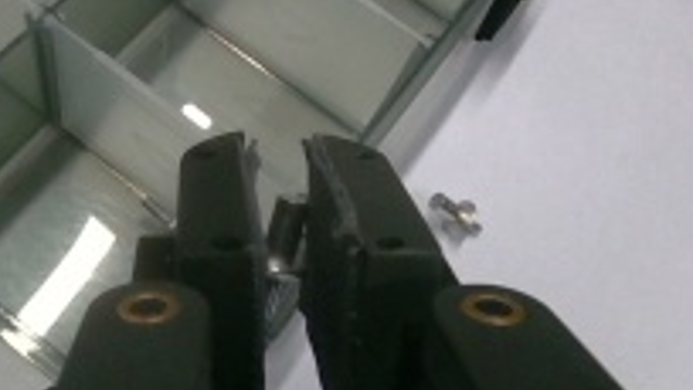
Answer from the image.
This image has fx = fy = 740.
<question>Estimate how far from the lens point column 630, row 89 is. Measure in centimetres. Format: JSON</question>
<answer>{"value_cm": 23.3}</answer>
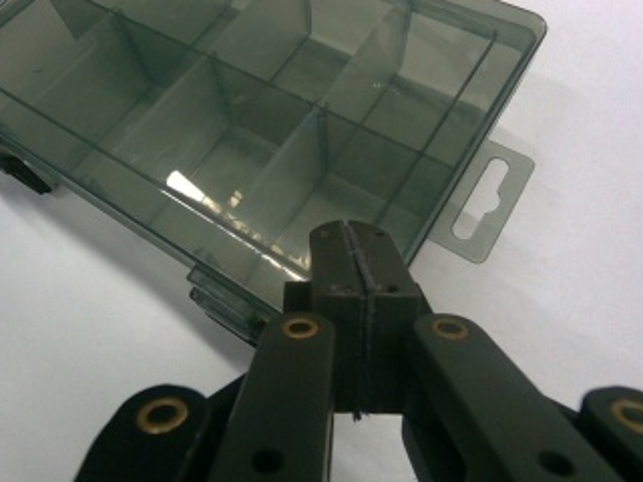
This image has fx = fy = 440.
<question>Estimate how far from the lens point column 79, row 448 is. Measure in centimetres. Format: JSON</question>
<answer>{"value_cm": 14.2}</answer>
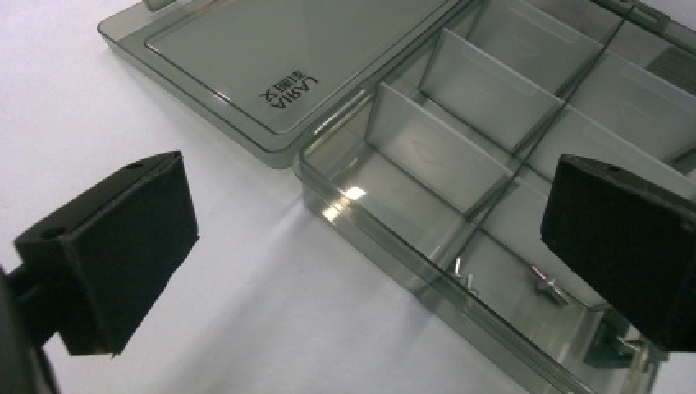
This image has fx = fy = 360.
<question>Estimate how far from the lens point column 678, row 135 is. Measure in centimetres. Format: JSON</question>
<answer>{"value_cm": 17.3}</answer>
